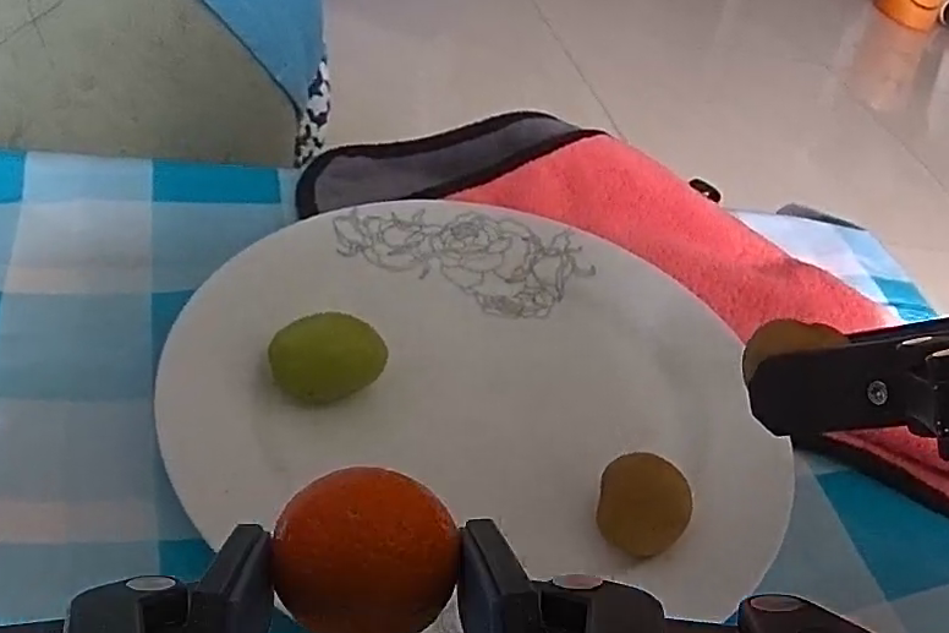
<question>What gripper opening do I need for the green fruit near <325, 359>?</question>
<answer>3.5 cm</answer>
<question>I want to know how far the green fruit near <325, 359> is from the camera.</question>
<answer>27.6 cm</answer>
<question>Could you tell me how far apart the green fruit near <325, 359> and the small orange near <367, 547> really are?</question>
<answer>14.2 cm</answer>
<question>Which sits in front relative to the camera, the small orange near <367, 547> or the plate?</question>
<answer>the small orange</answer>
